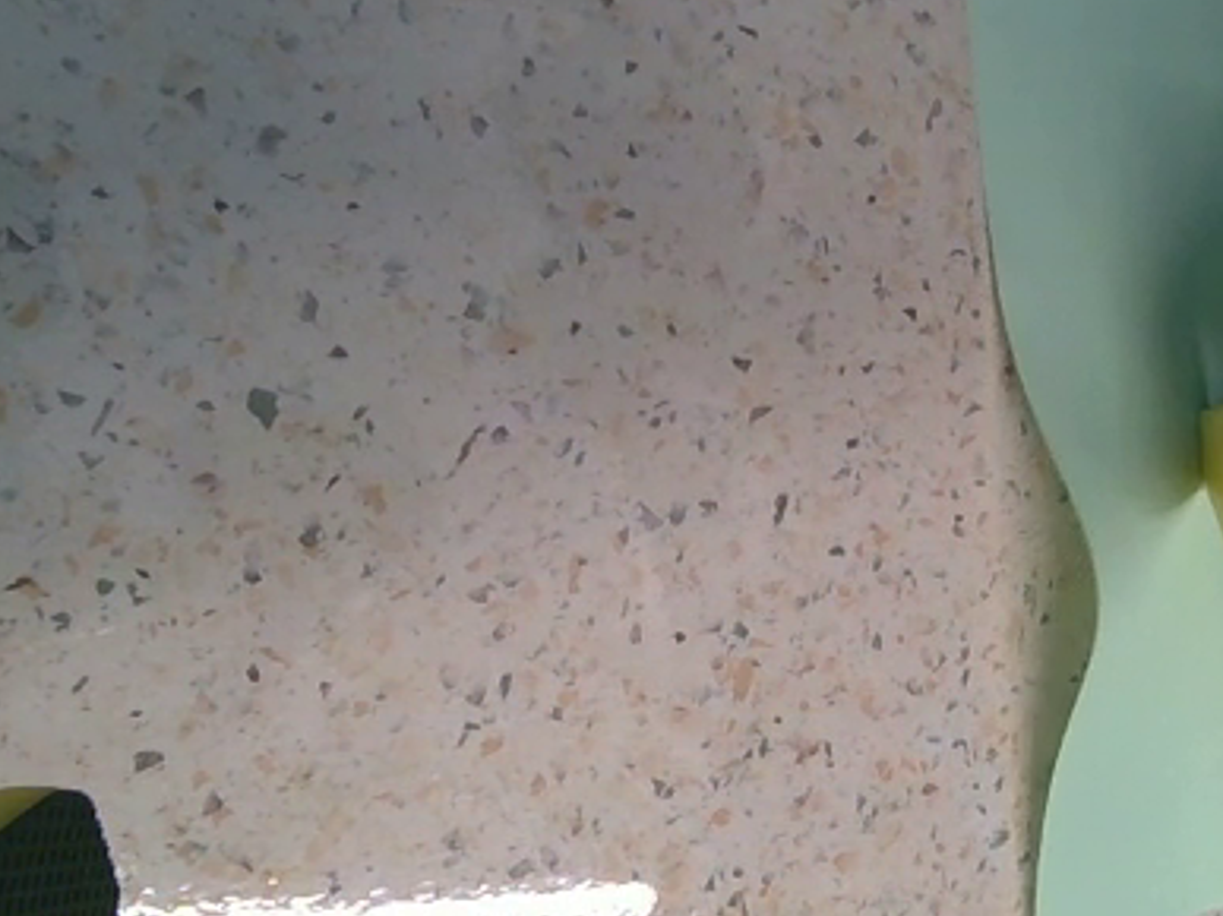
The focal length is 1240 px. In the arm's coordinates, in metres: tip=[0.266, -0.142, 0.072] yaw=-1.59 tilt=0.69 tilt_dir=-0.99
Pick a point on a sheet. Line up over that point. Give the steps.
Sheet: at (1183, 216)
Where the gripper would land: (395, 645)
Error right in the image: about 0.143 m
Error up in the image: about 0.054 m
Image right, in the arm's axes = (cos(yaw), sin(yaw)) = (cos(-1.59), sin(-1.59)) = (-0.019, -1.000)
Image up, in the arm's axes = (-sin(yaw), cos(yaw)) = (1.000, -0.019)
Move = error right * image right + error up * image up = 0.143 * (-0.019, -1.000) + 0.054 * (1.000, -0.019) = (0.051, -0.144) m
Goal = tip + move = (0.266, -0.142) + (0.051, -0.144) = (0.317, -0.286) m
Length of the move = sqrt(0.051^2 + (-0.144)^2) = 0.153 m
Lined up before moving (within 0.02 m)? 0.153 >= 0.02, so no
